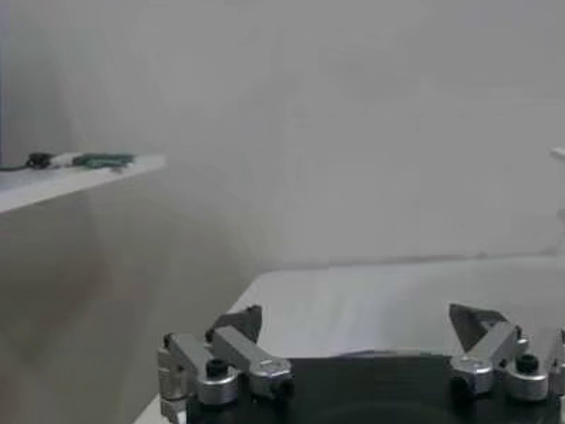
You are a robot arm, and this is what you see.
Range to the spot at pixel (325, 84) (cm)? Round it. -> around 69 cm
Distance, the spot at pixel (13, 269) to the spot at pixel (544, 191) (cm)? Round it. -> around 93 cm
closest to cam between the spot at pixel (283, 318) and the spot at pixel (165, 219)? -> the spot at pixel (283, 318)
